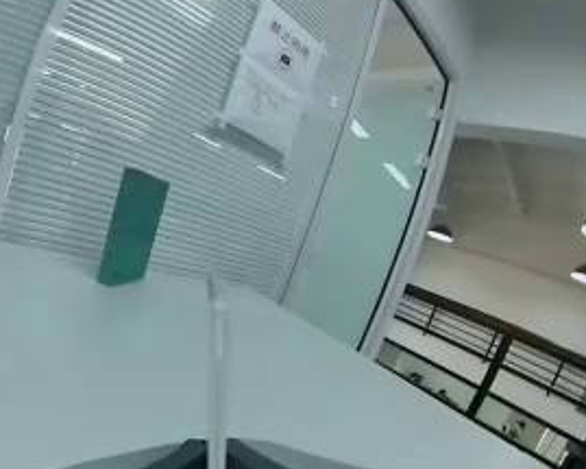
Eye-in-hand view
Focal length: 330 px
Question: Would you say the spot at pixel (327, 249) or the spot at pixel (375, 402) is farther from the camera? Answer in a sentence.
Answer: Of the pair the spot at pixel (327, 249) and the spot at pixel (375, 402), the one farther out is the spot at pixel (327, 249).

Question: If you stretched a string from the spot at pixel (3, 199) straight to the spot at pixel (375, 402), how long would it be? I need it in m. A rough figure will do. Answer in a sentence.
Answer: In the real scene, the spot at pixel (3, 199) and the spot at pixel (375, 402) are separated by 0.94 m, point to point.

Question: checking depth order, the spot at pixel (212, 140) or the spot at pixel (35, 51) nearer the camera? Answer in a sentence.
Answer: In the comparison between the spot at pixel (212, 140) and the spot at pixel (35, 51), the closer to the camera is the spot at pixel (35, 51).

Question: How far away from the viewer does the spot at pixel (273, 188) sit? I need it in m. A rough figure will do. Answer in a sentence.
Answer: Relative to the camera, the spot at pixel (273, 188) sits at a depth of 1.23 m.

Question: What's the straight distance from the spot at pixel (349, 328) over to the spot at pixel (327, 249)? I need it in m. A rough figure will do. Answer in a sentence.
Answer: The Euclidean distance from the spot at pixel (349, 328) to the spot at pixel (327, 249) measures 0.62 m.

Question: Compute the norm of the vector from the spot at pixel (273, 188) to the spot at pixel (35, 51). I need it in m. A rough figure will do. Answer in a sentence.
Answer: The distance separating the spot at pixel (273, 188) and the spot at pixel (35, 51) is roughly 0.87 m.

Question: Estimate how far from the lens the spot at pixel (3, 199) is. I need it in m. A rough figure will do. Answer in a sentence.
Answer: The z-distance from the camera to the spot at pixel (3, 199) is 0.60 m.

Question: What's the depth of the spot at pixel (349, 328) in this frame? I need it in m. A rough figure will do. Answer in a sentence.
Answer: The distance from the camera to the spot at pixel (349, 328) is 1.94 m.

